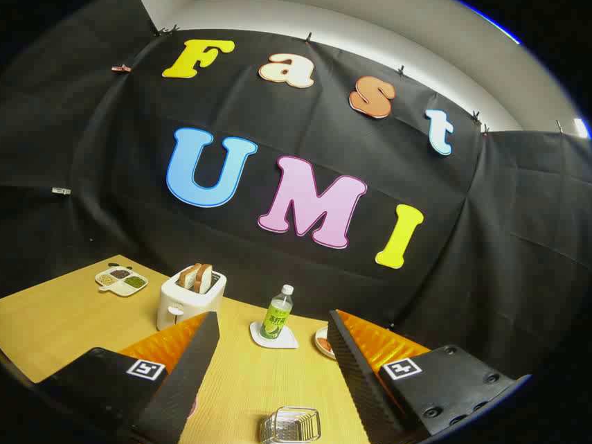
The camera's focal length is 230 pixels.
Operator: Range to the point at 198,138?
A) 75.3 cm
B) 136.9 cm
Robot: A
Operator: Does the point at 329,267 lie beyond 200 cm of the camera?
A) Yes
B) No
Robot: B
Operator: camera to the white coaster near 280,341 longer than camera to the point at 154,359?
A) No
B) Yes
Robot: B
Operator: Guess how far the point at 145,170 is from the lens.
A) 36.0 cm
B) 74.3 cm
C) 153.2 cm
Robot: B
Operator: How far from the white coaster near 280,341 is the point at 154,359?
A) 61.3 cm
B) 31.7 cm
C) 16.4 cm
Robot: A
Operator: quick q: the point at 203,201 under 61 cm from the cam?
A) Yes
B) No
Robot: B
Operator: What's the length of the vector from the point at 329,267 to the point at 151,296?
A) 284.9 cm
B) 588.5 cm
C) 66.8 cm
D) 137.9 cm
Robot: C
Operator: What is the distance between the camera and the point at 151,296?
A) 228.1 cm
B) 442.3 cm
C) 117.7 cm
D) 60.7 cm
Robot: D
